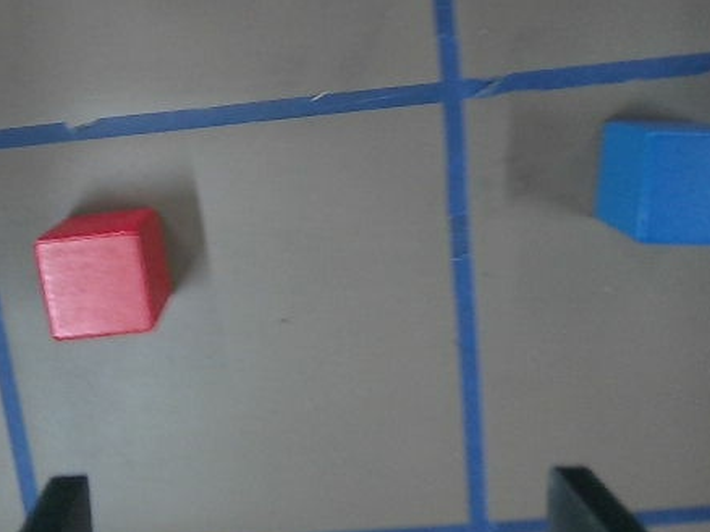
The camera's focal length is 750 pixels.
Input: Along the gripper's pointing direction, how far is the fingertip plane from the red block at (102, 266)?
Output: 178 millimetres
Input: What's the planar correction from the current tool axis to the red block at (102, 266)?
Output: left 83 millimetres / up 20 millimetres
Input: The blue block at (681, 183) sideways from the fingers: how far?
Output: right 167 millimetres
Input: How far in the gripper's pointing direction does the blue block at (681, 183) lie beyond the fingertips?
Output: 162 millimetres
